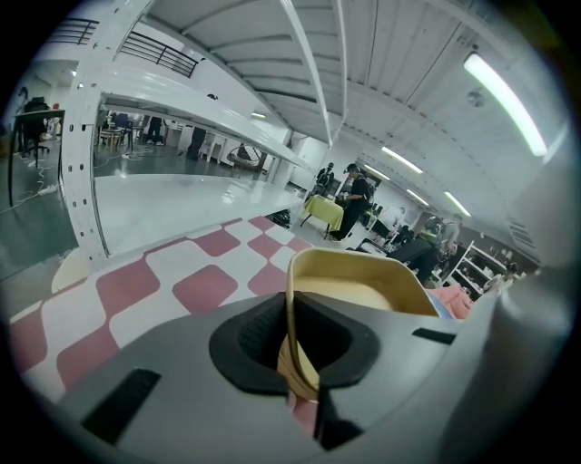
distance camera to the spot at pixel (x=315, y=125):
110.0 centimeters
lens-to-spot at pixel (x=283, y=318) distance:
9.6 centimeters
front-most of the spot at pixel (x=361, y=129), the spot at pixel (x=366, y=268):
the spot at pixel (x=366, y=268)
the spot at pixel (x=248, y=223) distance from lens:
38.3 centimeters
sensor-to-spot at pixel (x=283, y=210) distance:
185.0 centimeters
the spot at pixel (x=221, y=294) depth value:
17.3 centimeters
